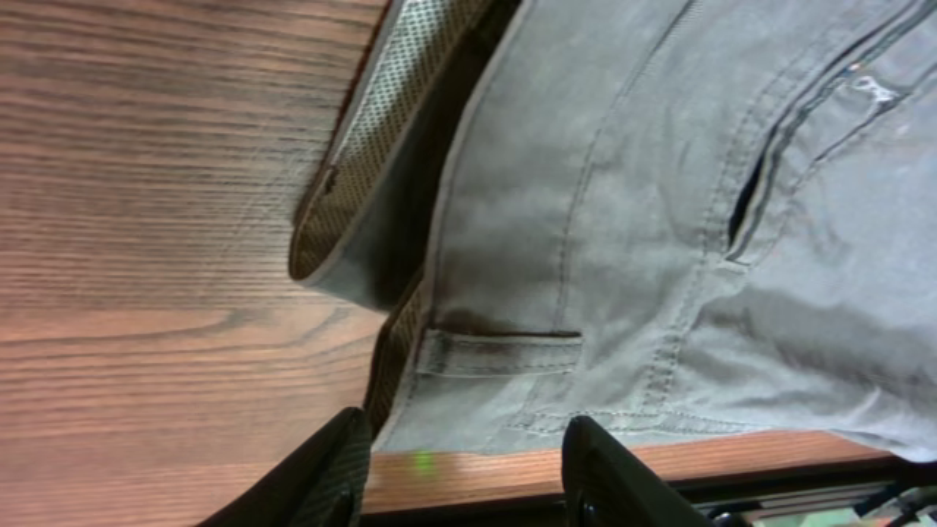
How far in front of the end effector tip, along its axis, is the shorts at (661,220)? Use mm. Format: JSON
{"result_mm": 72}
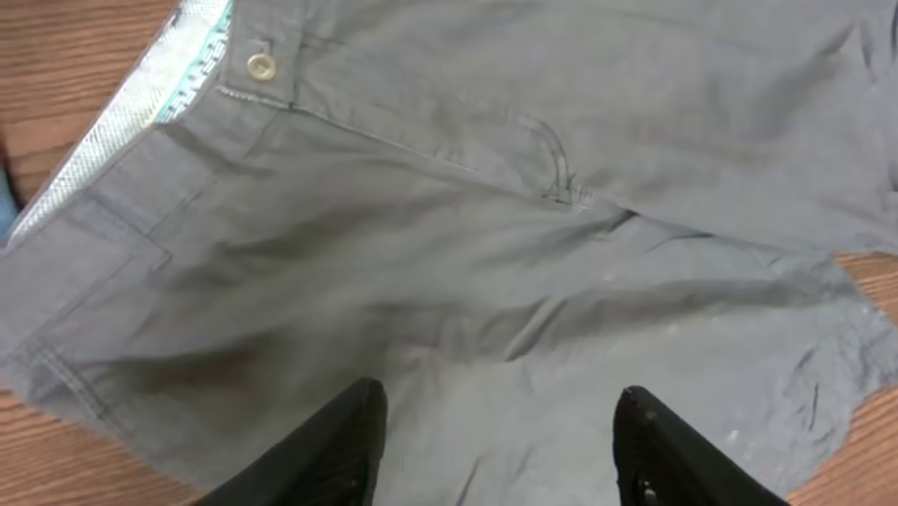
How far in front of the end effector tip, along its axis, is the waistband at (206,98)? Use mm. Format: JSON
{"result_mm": 203}
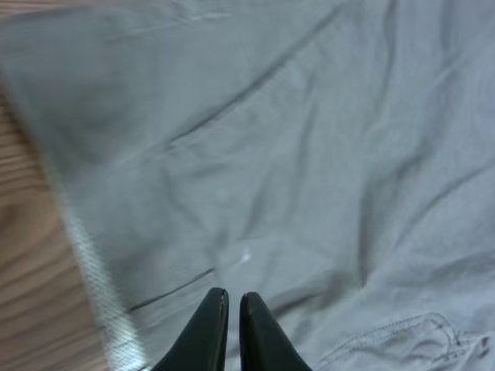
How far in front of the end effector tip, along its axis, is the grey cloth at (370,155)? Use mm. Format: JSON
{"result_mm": 143}
